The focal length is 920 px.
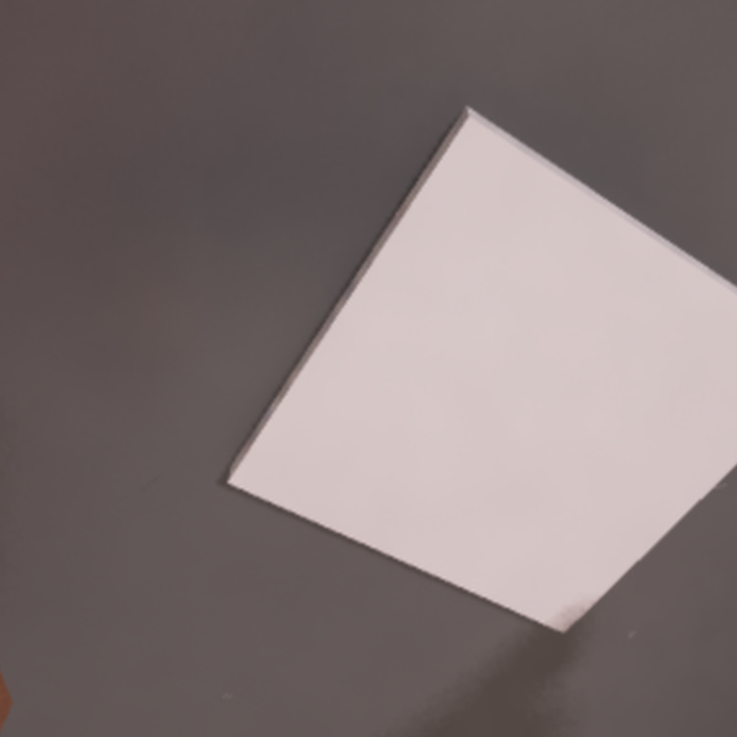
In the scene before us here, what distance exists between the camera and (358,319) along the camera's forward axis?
0.13 meters

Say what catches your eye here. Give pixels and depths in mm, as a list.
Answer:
- tile (523, 386): 137 mm

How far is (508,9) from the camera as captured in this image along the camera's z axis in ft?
0.38

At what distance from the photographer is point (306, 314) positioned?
0.14m

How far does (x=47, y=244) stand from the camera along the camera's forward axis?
0.13 meters

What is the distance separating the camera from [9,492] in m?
0.15

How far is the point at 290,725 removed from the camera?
0.18m

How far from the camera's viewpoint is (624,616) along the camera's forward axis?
16.8cm
